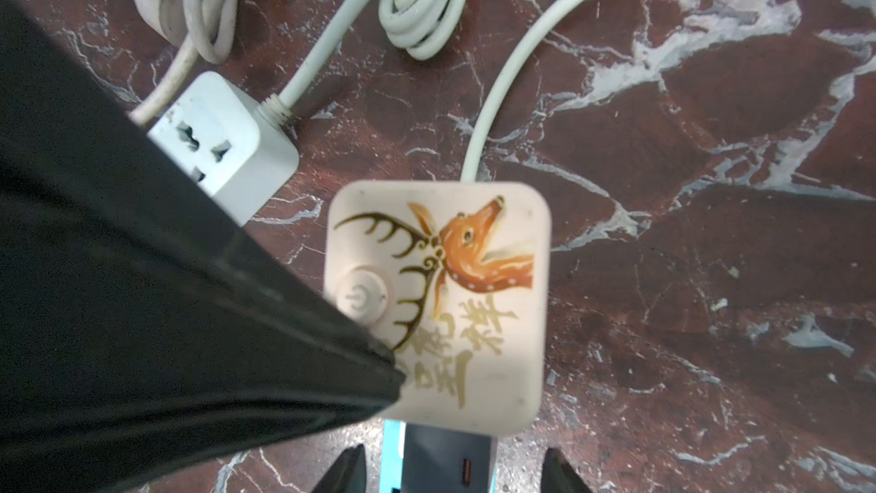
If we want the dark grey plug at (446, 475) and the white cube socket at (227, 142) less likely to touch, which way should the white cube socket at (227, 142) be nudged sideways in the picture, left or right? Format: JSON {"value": "left"}
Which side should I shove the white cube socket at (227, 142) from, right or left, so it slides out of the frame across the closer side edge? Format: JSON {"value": "right"}
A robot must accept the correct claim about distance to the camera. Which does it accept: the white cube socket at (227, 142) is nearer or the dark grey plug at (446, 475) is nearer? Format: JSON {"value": "the dark grey plug is nearer"}
